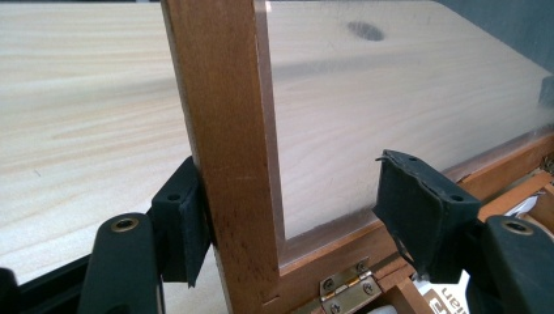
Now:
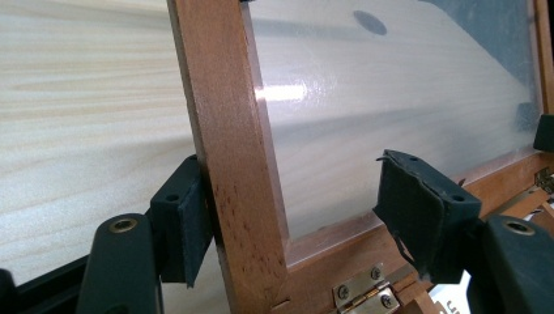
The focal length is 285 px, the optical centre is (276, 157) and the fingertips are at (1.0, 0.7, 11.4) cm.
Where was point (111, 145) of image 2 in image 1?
[131, 176]
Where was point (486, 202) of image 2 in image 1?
[485, 191]
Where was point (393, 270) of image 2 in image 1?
[378, 261]
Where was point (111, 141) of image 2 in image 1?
[131, 172]
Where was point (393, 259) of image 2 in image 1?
[380, 252]
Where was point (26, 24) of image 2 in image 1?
[60, 84]
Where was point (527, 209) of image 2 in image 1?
[526, 193]
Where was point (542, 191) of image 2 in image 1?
[546, 173]
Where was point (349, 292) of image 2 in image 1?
[334, 284]
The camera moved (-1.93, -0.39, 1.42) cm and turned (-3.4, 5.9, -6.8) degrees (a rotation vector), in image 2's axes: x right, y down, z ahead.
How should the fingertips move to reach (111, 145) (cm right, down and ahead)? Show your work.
Match in image 1: (131, 176)
Lens distortion: small
Without the rotation = (131, 176) rotated by (3.4, -5.9, 6.8) degrees = (92, 140)
Disparity in x = 92 - 111 = -19 px
Pixels from centre = 92 - 276 = -184 px
Depth = (focal length * move right - pixels from centre * move ahead) / disparity = (285 * (-1.93) - (-184) * 1.42) / (-19) = (-550.05 - (-261.28)) / (-19) = -288.77 / (-19) = 15.2 cm
Right of the camera = (x - centre x) * depth / focal length = (111 - 276) * 15.2 / 285 = -8.8 cm
Down from the camera = (y - centre y) * depth / focal length = (145 - 157) * 15.2 / 285 = -0.6 cm
From the fingertips = (right, down, depth) - fingertips = (-8.8, -0.6, 15.2) - (1.0, 0.7, 11.4) = (-9.8, -1.3, 3.8) cm
Between the fingers? no
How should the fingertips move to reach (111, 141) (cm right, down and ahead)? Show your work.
Match in image 1: (131, 172)
Lens distortion: small
Without the rotation = (131, 172) rotated by (3.4, -5.9, 6.8) degrees = (92, 135)
Disparity in x = 92 - 111 = -19 px
Pixels from centre = 92 - 276 = -184 px
Depth = (focal length * move right - pixels from centre * move ahead) / disparity = (285 * (-1.93) - (-184) * 1.42) / (-19) = (-550.05 - (-261.28)) / (-19) = -288.77 / (-19) = 15.2 cm
Right of the camera = (x - centre x) * depth / focal length = (111 - 276) * 15.2 / 285 = -8.8 cm
Down from the camera = (y - centre y) * depth / focal length = (141 - 157) * 15.2 / 285 = -0.9 cm
From the fingertips = (right, down, depth) - fingertips = (-8.8, -0.9, 15.2) - (1.0, 0.7, 11.4) = (-9.8, -1.6, 3.8) cm
Between the fingers? no
